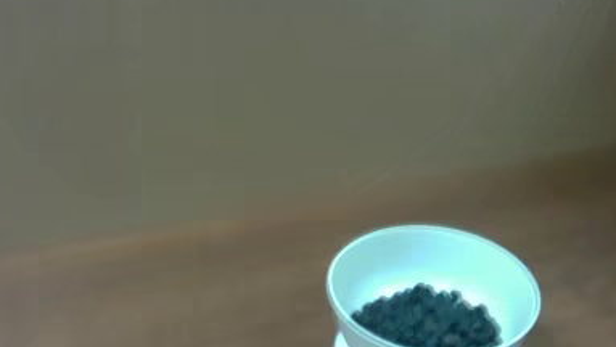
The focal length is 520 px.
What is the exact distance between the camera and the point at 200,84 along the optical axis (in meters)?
0.620

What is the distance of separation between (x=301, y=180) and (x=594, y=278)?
382mm

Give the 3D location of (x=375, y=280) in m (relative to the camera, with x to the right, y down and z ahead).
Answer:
(0.062, 0.098, 0.472)

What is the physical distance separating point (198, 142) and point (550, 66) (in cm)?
52.5

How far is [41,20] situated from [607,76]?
31.15 inches

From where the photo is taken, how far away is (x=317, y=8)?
623mm

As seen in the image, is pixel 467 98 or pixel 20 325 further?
pixel 467 98

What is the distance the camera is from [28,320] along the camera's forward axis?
20.73 inches

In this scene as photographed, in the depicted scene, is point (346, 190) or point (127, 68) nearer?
point (127, 68)

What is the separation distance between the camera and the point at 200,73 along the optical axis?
2.015 feet

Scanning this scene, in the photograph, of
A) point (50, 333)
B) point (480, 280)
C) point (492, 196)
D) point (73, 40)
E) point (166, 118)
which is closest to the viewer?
point (480, 280)

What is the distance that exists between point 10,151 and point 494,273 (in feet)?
1.693

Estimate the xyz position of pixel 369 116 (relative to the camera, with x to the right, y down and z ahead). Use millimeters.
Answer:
(84, -76, 706)

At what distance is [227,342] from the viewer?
0.490 m

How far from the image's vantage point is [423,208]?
2.336 feet

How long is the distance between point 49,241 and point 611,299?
0.646 meters

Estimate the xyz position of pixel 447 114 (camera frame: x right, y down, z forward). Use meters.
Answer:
(0.202, -0.084, 0.745)

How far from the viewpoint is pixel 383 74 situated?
2.251 feet

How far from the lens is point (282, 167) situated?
0.699 metres

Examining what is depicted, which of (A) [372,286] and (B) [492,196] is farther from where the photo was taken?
(B) [492,196]

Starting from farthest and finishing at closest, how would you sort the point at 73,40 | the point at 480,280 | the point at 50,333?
the point at 73,40, the point at 50,333, the point at 480,280

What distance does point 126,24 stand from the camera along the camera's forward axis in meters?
0.570

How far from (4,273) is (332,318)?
369 mm
